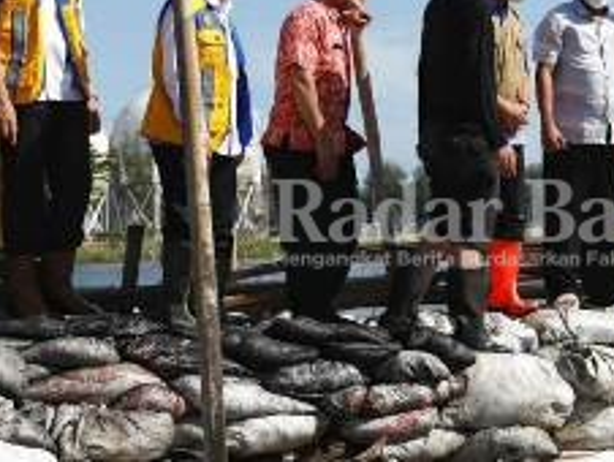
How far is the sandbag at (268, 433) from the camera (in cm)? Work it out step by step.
Opposite edges: (225, 441), (322, 428)
Real size ≈ 33.9 cm
Size in the image = √((322 − 225)² + (441 − 428)²) = 98 px
Focal length ≈ 1580 px
Distance = focal length × real size / size in the image = 1580 × 33.9 / 98 = 546.6 cm
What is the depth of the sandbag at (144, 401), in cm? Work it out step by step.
Opposite edges: (113, 400), (186, 411)
Real size ≈ 24.8 cm
Size in the image = √((186 − 113)² + (411 − 400)²) = 74 px
Distance = focal length × real size / size in the image = 1580 × 24.8 / 74 = 529.5 cm
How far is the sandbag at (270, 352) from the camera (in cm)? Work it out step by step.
Opposite edges: (225, 331), (314, 360)
Real size ≈ 33.3 cm
Size in the image = √((314 − 225)² + (360 − 331)²) = 94 px
Distance = focal length × real size / size in the image = 1580 × 33.3 / 94 = 559.7 cm
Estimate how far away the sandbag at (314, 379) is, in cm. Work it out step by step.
Opposite edges: (269, 388), (357, 367)
Real size ≈ 32.5 cm
Size in the image = √((357 − 269)² + (388 − 367)²) = 90 px
Distance = focal length × real size / size in the image = 1580 × 32.5 / 90 = 570.6 cm
